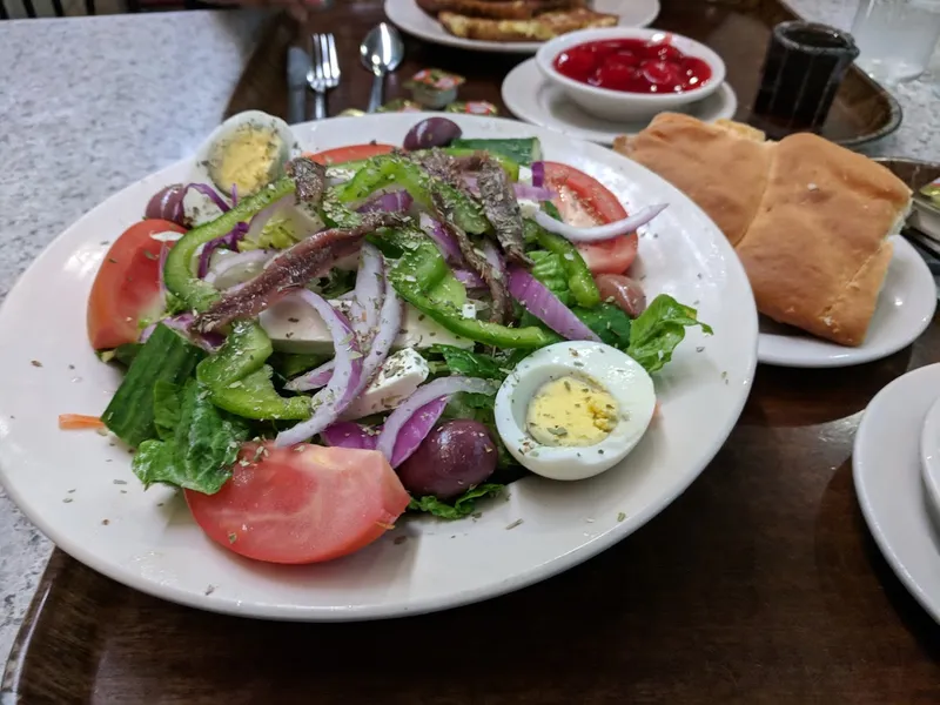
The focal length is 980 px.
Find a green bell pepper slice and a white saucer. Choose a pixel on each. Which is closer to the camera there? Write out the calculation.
Green bell pepper slice: at (448, 316), depth ~ 38.9 cm
White saucer: at (576, 120), depth ~ 63.5 cm
Comparison: 38.9 < 63.5
Closer: green bell pepper slice
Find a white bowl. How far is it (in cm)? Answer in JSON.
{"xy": [618, 98], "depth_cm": 59.9}
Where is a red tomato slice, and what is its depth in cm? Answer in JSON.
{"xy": [301, 503], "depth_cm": 34.2}
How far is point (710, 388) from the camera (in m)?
0.374
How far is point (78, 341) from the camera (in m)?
0.405
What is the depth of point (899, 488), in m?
0.376
